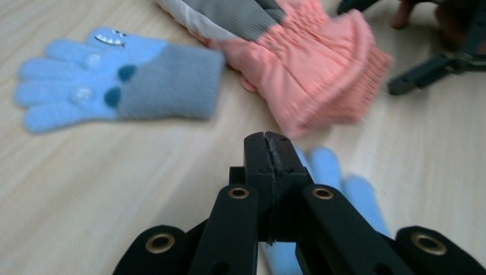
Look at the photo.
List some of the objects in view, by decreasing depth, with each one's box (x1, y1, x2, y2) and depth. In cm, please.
- blue knit glove: [15, 28, 225, 133], 16.7 cm
- blue knit glove: [264, 148, 390, 275], 16.2 cm
- pink winter glove: [157, 0, 391, 138], 14.8 cm

